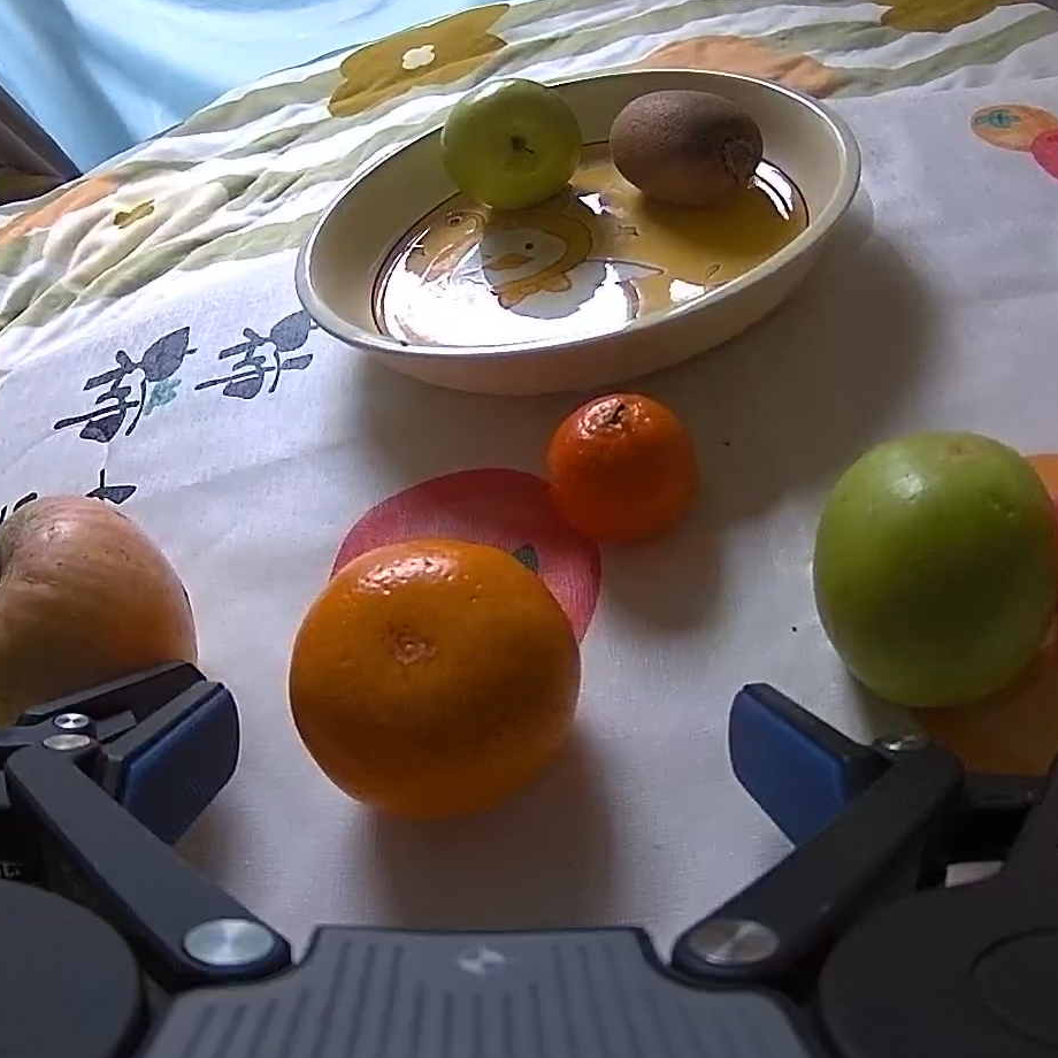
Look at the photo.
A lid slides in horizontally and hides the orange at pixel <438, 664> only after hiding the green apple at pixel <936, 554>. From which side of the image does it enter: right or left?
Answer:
Right
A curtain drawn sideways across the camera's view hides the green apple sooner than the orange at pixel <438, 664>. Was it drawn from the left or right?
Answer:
Right
